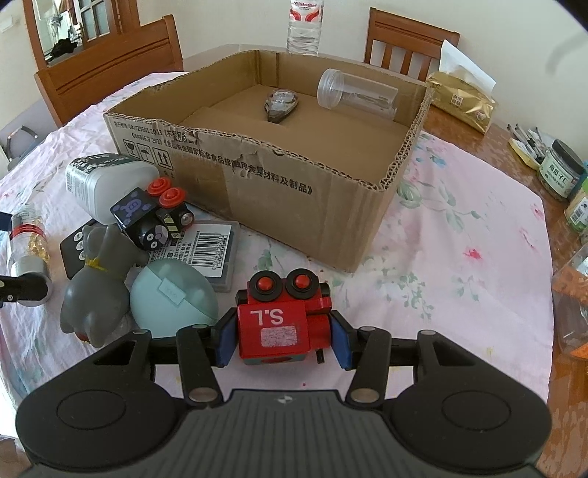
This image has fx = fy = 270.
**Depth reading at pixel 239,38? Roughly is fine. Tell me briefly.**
About 46 inches from the camera.

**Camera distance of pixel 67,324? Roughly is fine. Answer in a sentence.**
It's roughly 5 inches from the lens.

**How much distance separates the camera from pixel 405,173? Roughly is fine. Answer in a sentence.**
It's 10 inches away.

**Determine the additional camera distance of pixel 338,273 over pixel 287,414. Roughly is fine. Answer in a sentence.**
I'd say 5 inches.

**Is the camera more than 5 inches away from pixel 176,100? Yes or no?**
Yes.

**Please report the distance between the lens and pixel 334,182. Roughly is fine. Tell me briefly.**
5 inches, roughly.

